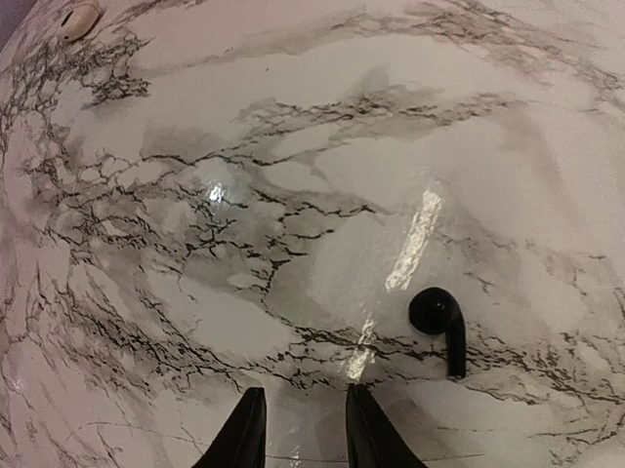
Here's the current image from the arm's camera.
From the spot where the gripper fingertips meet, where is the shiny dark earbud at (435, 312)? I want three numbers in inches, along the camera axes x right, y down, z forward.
(1.7, -1.0, 0.5)
